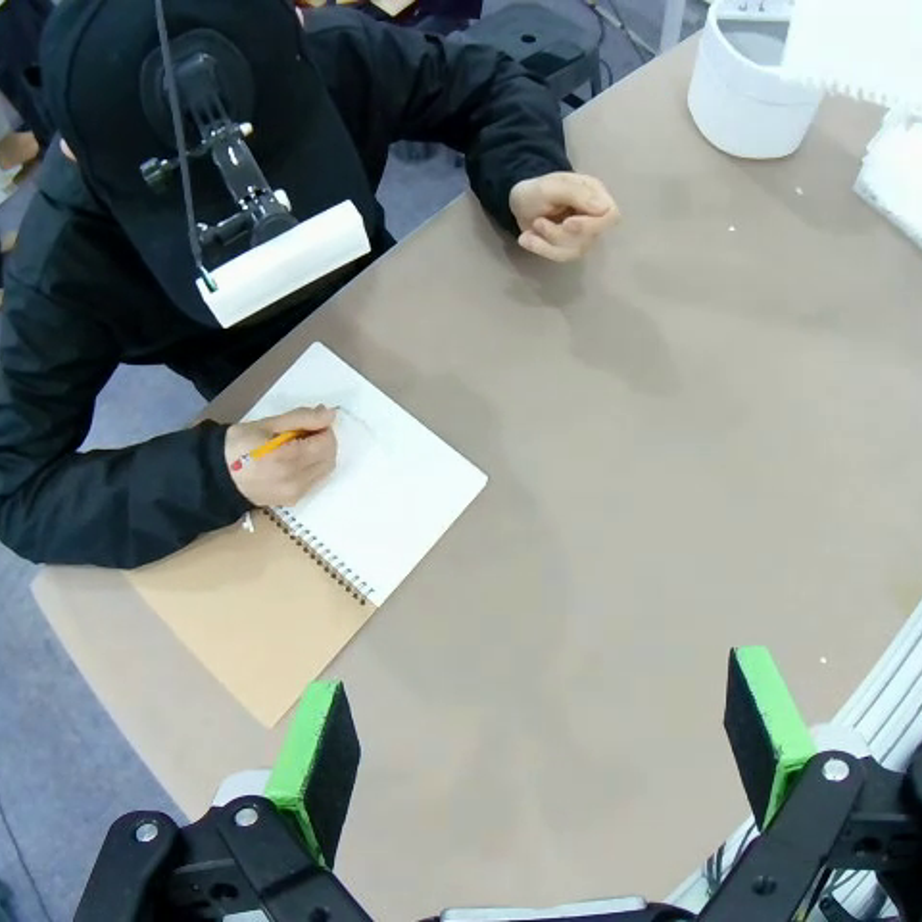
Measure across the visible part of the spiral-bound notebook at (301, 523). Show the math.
Real size: about 28.1 cm
Edge pixels: (190, 648), (403, 411)
Size in pixels = sqrt((403 - 190)^2 + (648 - 411)^2) = 319 px
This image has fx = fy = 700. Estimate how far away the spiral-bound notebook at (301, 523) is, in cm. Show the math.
Distance = focal length * real size / size in pixels = 700 * 28.1 / 319 = 61.7 cm
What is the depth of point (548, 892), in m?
0.49
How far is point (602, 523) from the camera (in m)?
0.57
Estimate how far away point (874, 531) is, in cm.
56.2
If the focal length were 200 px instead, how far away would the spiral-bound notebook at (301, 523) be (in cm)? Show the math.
Distance = focal length * real size / size in pixels = 200 * 28.1 / 319 = 17.6 cm
